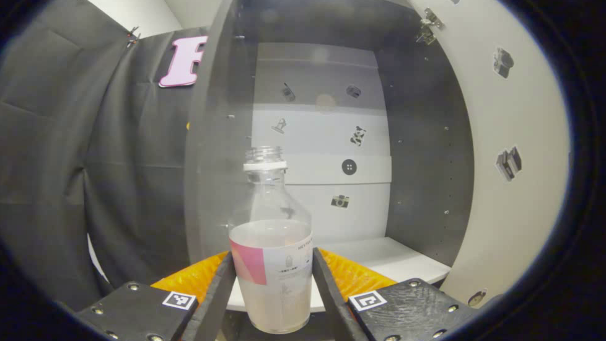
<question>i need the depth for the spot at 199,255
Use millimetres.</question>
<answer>Close to 156 mm.</answer>
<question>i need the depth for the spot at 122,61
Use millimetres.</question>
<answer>Close to 563 mm.</answer>
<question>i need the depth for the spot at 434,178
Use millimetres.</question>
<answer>Close to 335 mm.</answer>
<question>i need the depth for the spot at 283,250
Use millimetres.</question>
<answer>Close to 110 mm.</answer>
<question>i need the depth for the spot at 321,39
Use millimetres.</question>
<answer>Close to 478 mm.</answer>
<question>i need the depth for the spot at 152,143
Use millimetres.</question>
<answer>Close to 603 mm.</answer>
